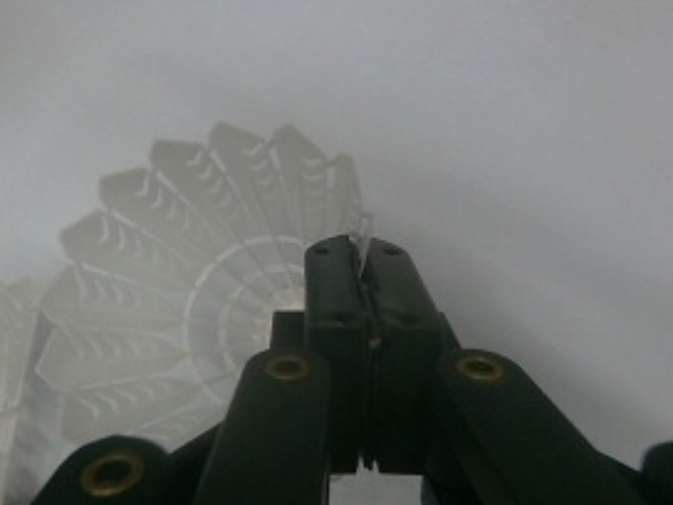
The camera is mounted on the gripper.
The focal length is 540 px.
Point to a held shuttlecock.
(x=196, y=293)
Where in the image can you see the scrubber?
This photo doesn't show any scrubber.
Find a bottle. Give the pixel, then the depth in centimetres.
I'd need a view that shows the bottle, and this one doesn't.
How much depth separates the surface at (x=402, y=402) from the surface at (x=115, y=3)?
13.0 cm more distance.
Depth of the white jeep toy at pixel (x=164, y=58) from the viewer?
I can't see the white jeep toy here.
